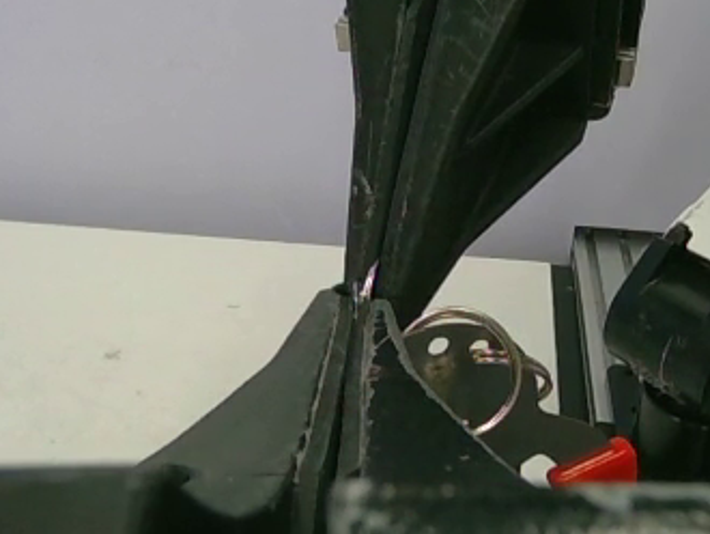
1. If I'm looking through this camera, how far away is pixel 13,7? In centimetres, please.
About 75 centimetres
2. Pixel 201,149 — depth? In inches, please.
About 31 inches
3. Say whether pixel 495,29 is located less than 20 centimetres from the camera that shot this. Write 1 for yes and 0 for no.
1
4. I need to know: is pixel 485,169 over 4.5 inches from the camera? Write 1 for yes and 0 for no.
1
